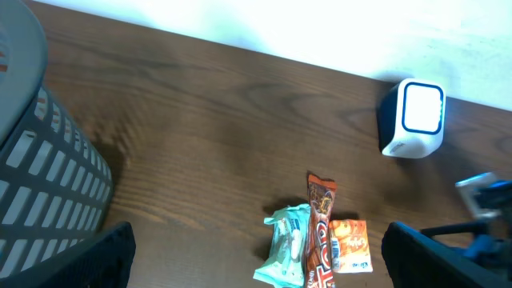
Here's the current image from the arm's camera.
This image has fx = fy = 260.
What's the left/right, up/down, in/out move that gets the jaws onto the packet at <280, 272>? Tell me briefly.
3.1 centimetres to the right, 23.6 centimetres down and 16.6 centimetres forward.
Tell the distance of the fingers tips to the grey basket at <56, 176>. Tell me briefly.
Roughly 21.9 centimetres.
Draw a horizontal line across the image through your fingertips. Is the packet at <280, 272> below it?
Yes.
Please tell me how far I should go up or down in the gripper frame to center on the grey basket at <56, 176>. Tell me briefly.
It's 5.2 centimetres down.
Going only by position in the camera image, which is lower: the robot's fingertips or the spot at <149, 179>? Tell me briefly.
In the camera image, the robot's fingertips appear lower than the spot at <149, 179>.
